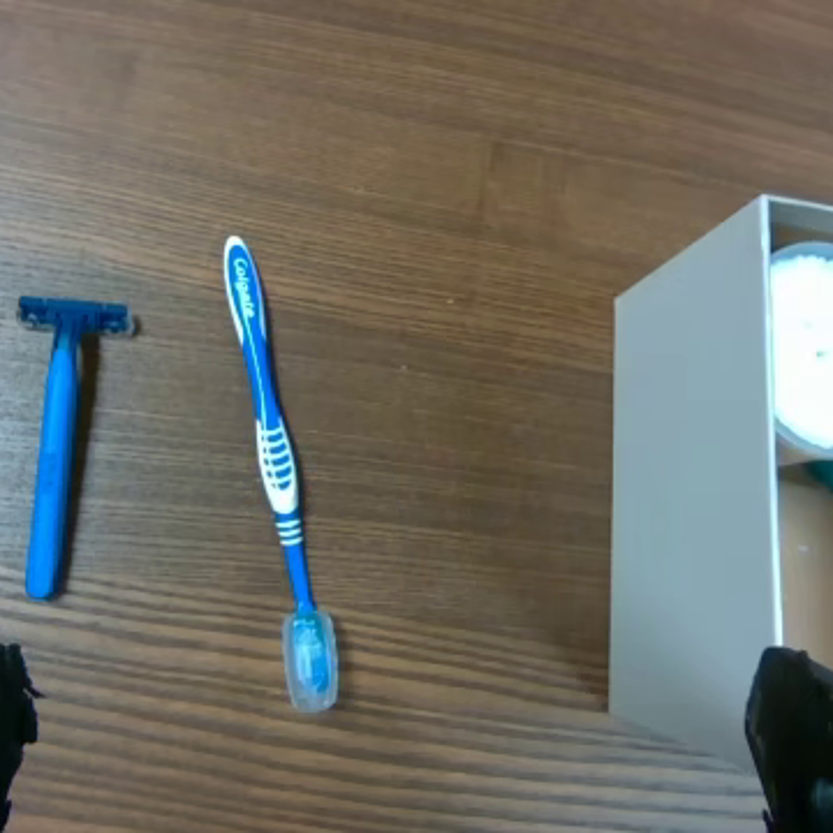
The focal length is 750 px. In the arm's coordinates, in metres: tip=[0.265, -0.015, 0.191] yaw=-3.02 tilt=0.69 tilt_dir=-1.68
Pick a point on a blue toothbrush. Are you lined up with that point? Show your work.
Blue toothbrush: at (311, 660)
Where the gripper would land if lowered vertically: (291, 615)
Offset right in the image ~ 0.007 m
Offset up in the image ~ -0.015 m
Image right, in the arm's axes = (cos(yaw), sin(yaw)) = (cos(-3.02), sin(-3.02)) = (-0.993, -0.121)
Image up, in the arm's axes = (-sin(yaw), cos(yaw)) = (0.121, -0.993)
Move = offset right * image right + offset up * image up = 0.007 * (-0.993, -0.121) + (-0.015) * (0.121, -0.993) = (-0.009, 0.014) m
New position = tip + move = (0.265, -0.015) + (-0.009, 0.014) = (0.256, -0.001) m
Length of the move = sqrt((-0.009)**2 + 0.014**2) = 0.017 m
Lined up (within 0.02 m)? 0.017 < 0.02, so yes
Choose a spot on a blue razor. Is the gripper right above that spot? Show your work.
Blue razor: at (79, 320)
Where the gripper would land if lowered vertically: (291, 615)
Offset right in the image ~ -0.084 m
Offset up in the image ~ 0.109 m
Image right, in the arm's axes = (cos(yaw), sin(yaw)) = (cos(-3.02), sin(-3.02)) = (-0.993, -0.121)
Image up, in the arm's axes = (-sin(yaw), cos(yaw)) = (0.121, -0.993)
Move = offset right * image right + offset up * image up = -0.084 * (-0.993, -0.121) + 0.109 * (0.121, -0.993) = (0.097, -0.098) m
New position = tip + move = (0.265, -0.015) + (0.097, -0.098) = (0.362, -0.113) m
Length of the move = sqrt(0.097**2 + (-0.098)**2) = 0.138 m
Lined up (within 0.02 m)? 0.138 >= 0.02, so no
